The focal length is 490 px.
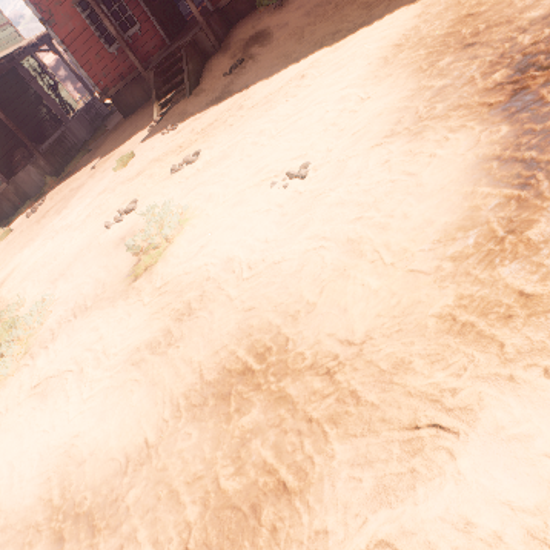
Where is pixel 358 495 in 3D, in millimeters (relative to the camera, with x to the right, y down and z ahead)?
(405, 1080, 2312)

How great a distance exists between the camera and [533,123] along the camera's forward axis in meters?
3.69

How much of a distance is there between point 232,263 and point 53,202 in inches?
449

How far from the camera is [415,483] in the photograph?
2.20 m

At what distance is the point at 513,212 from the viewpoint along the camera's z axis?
3.10 metres

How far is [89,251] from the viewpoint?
26.1 ft

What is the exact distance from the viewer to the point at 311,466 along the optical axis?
8.46 feet

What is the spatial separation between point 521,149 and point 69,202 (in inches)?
444

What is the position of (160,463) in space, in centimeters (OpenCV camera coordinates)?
(-81, 133, 328)

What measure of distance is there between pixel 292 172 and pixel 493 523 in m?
4.05

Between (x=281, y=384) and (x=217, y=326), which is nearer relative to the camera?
(x=281, y=384)

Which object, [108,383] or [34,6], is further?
[34,6]

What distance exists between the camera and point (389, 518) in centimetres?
216

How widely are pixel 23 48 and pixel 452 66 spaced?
17.6 meters

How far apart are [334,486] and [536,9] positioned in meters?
4.82

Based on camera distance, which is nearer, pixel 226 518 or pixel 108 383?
pixel 226 518

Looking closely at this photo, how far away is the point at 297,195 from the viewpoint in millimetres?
4982

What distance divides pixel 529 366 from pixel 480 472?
55 cm

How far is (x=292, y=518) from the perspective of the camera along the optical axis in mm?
2413

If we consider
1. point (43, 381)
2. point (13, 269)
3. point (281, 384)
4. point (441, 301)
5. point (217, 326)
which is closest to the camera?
point (441, 301)

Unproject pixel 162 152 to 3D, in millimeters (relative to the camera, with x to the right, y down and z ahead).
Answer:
(-2273, -2366, 10006)

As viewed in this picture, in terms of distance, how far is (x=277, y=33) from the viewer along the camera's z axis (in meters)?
11.3

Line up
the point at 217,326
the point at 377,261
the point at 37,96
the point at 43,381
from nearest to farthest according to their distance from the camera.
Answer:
1. the point at 377,261
2. the point at 217,326
3. the point at 43,381
4. the point at 37,96
